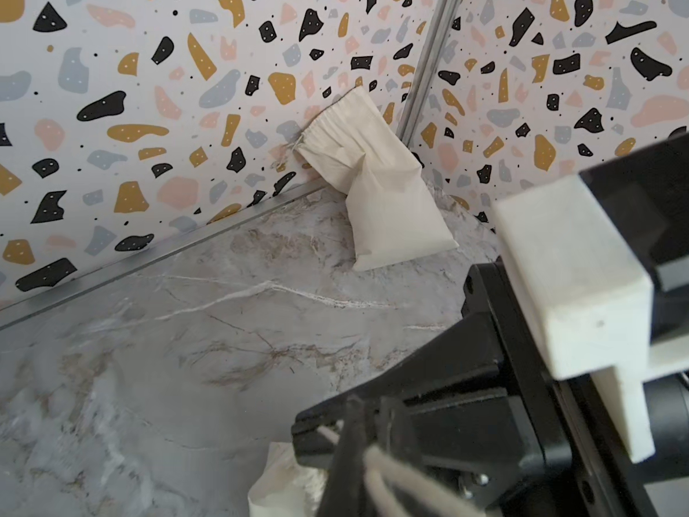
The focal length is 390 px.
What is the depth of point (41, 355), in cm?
42.0
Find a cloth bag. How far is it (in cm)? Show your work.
Pixel: (349, 143)
Edge pixels: (331, 105), (408, 259)
Apparent size = sqrt((408 - 331)^2 + (259 - 105)^2) = 172 px
True size ≈ 27.3 cm
Distance from the camera = focal length * true size / apparent size = 390 * 27.3 / 172 = 61.9 cm
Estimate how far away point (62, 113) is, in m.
0.39
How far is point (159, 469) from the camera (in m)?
0.38
